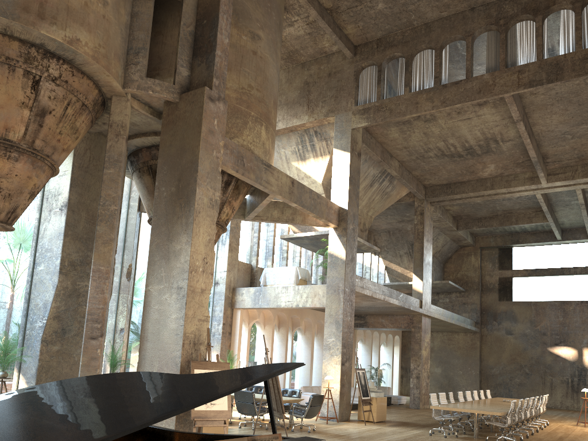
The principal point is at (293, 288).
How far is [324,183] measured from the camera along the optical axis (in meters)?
17.8

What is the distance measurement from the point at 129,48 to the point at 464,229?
20426 millimetres

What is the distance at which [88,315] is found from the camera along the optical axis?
29.0ft

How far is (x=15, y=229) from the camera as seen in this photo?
4146cm

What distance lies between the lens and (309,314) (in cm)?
2124

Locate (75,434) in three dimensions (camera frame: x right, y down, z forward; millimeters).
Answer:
(-683, 457, 1578)

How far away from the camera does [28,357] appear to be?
1060 centimetres

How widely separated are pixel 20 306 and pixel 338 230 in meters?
37.4

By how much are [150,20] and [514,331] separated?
2460 cm

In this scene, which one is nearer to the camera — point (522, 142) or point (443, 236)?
point (522, 142)

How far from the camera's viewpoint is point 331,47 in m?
16.1

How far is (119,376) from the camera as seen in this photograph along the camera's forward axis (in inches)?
94.6

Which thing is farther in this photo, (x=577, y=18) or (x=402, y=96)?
(x=402, y=96)

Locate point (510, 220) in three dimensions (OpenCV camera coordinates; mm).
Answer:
(10636, -3362, 24759)

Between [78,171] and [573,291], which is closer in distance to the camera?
[78,171]

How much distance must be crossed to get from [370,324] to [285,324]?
14.1 ft

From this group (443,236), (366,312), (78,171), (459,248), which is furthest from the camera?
(459,248)

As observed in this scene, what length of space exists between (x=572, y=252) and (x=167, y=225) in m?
53.5

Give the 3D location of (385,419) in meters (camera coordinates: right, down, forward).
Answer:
(2.73, 3.91, 15.11)

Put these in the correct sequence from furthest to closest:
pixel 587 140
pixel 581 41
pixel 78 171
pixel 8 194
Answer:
pixel 587 140, pixel 581 41, pixel 78 171, pixel 8 194

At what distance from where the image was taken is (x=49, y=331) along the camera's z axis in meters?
10.5

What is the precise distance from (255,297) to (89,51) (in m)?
9.91

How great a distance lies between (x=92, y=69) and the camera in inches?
338
